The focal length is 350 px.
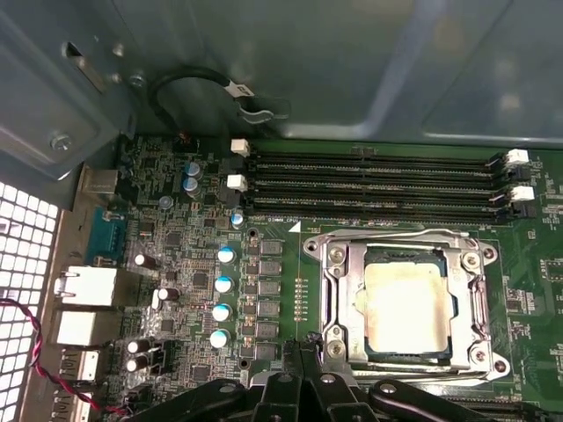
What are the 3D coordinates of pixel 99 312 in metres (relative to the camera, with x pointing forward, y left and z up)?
(0.158, 0.083, -0.044)

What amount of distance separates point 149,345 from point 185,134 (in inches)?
4.41

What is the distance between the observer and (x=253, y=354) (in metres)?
0.174

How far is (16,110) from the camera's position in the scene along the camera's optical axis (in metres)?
0.111

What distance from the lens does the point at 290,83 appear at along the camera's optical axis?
6.41 inches

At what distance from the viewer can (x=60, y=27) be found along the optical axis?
0.110m

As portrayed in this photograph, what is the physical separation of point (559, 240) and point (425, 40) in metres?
0.138

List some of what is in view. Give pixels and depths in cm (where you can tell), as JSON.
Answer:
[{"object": "black cable", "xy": [190, 73]}, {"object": "red-black wire", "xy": [36, 352]}, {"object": "cpu", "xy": [407, 304], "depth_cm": 17.2}]

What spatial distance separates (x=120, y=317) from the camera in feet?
0.582

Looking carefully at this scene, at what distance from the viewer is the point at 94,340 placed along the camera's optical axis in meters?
0.156

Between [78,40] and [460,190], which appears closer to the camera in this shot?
[78,40]

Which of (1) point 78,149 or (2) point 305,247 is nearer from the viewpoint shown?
(1) point 78,149

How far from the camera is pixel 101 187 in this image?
0.173m

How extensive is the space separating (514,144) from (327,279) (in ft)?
0.441

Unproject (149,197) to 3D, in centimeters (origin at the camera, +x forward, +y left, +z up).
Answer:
(19.8, 7.5, 1.0)

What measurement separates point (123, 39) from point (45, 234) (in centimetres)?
8.8

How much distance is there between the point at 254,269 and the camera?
0.606ft

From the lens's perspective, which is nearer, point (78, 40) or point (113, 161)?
point (78, 40)
